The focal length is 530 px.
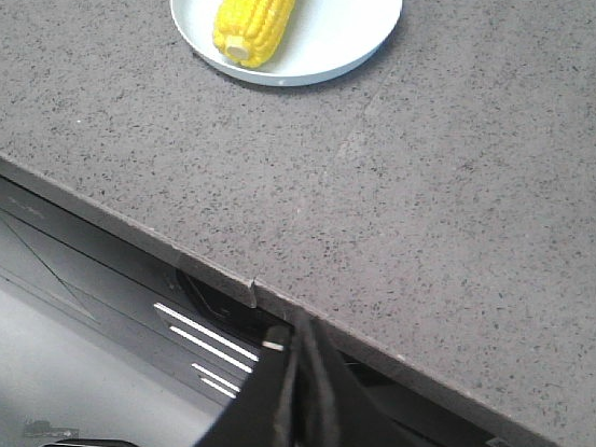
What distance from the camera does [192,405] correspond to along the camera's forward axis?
1.157 metres

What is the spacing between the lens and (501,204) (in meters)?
0.351

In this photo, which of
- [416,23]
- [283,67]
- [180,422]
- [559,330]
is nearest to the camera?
[559,330]

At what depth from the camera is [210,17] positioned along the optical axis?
0.435 meters

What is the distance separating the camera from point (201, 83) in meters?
0.405

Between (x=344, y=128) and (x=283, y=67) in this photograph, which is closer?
(x=344, y=128)

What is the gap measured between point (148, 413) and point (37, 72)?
0.920m

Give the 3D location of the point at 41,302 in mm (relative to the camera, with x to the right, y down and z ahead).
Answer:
(-616, 189, 1274)

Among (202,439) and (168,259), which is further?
(168,259)

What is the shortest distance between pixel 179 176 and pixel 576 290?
25.9 centimetres

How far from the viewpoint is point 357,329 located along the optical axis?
0.307 metres

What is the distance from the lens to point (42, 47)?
423 millimetres

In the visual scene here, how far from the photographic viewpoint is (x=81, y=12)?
0.445m

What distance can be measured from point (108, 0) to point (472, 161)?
1.078 ft

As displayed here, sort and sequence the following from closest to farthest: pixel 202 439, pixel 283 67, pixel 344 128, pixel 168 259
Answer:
pixel 202 439 → pixel 168 259 → pixel 344 128 → pixel 283 67

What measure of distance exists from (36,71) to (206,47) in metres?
0.132

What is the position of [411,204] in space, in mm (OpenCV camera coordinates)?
(74, -13, 350)

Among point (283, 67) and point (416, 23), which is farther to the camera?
point (416, 23)

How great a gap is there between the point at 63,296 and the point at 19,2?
0.703 meters

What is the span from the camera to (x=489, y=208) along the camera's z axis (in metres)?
0.349

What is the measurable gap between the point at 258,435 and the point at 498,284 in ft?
0.914

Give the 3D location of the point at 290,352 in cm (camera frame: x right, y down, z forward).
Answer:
(-0.1, 2.4, 9.9)

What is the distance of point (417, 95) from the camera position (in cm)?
39.9
